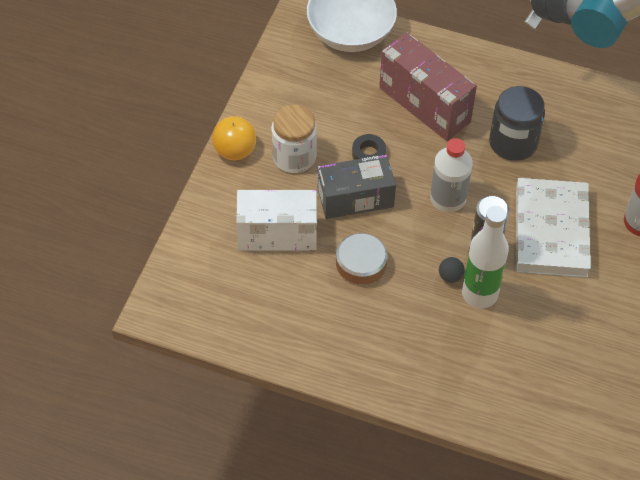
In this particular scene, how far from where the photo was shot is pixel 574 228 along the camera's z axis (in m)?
2.365

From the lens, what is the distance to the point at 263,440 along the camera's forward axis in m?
2.849

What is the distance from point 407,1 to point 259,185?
122.5 cm

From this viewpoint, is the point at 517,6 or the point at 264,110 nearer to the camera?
the point at 264,110

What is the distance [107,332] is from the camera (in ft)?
9.785

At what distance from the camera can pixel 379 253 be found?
2.324 m

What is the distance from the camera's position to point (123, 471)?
2809 millimetres

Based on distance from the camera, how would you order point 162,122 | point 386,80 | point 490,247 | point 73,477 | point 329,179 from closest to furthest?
point 490,247
point 329,179
point 386,80
point 73,477
point 162,122

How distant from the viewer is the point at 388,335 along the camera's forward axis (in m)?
2.279

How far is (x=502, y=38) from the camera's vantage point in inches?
135.73

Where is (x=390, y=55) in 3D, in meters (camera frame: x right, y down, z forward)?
(0.124, -0.323, 2.469)

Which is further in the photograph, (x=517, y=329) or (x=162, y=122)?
(x=162, y=122)

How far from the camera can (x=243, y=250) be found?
236.5 centimetres

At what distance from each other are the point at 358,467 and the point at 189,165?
0.836 metres

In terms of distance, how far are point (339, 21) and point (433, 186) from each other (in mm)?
439

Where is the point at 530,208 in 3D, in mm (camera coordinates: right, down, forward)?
(357, -53, 2386)

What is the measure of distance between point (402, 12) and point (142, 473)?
135.6 centimetres
